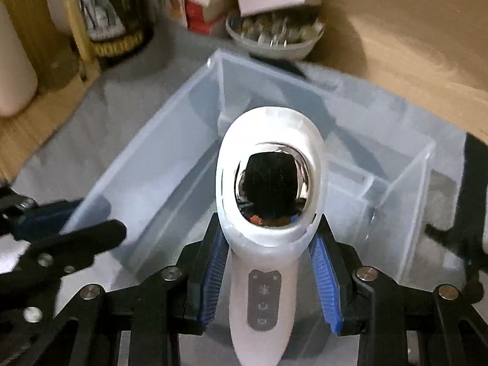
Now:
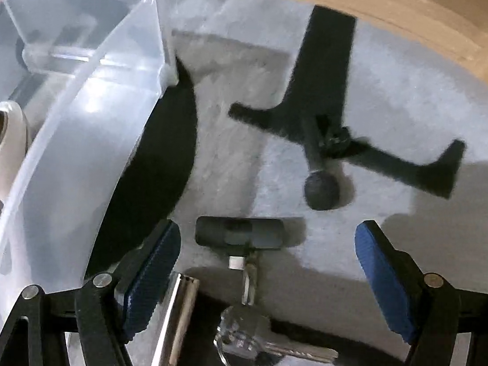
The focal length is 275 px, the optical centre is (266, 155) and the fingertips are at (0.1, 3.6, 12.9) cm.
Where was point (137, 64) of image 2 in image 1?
[367, 179]
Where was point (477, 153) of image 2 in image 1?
out of view
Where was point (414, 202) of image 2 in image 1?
out of view
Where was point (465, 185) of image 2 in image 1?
out of view
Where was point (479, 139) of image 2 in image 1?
out of view
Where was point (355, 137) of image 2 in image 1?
[487, 253]
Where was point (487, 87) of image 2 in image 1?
out of view
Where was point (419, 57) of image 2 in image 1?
out of view
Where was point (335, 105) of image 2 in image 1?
[480, 229]
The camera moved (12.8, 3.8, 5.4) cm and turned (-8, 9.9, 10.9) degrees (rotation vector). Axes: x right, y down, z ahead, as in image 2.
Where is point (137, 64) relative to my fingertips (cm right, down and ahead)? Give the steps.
Same point in image 1: (367, 179)
Lens distortion: too large to triangulate
Depth by eye ≈ 16.5 cm
Right of the camera ≈ -8.8 cm
Down from the camera ≈ -6.2 cm
From the fingertips = (right, down, depth) - fingertips = (-8.8, -6.2, 16.5) - (0.1, 3.6, 12.9) = (-8.9, -9.8, 3.6) cm
Would closing now pinch that exact spot? no
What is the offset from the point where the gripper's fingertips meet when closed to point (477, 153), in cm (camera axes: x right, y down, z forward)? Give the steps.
Same point in image 1: out of view, so can't triangulate
Depth by eye ≈ 17.3 cm
Right of the camera ≈ 16.9 cm
Down from the camera ≈ -0.2 cm
From the fingertips = (right, down, depth) - fingertips = (16.9, -0.2, 17.3) - (0.1, 3.6, 12.9) = (16.8, -3.8, 4.4) cm
Would closing now pinch that exact spot? no
